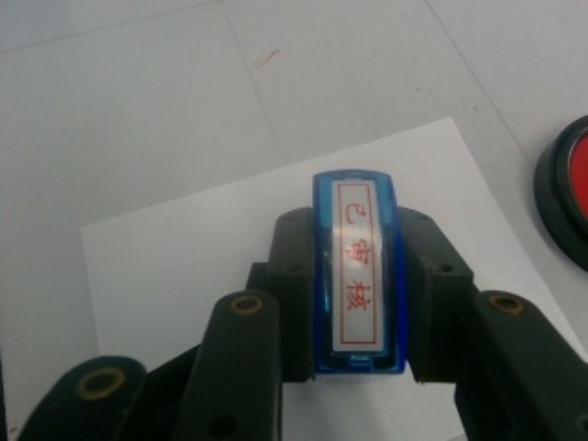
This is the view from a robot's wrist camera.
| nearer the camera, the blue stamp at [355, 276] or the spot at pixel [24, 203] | the blue stamp at [355, 276] |
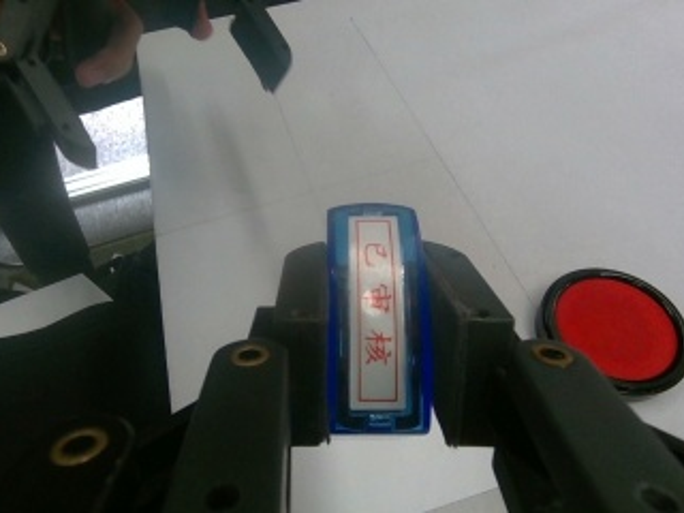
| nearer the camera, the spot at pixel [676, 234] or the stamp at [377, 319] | the stamp at [377, 319] |
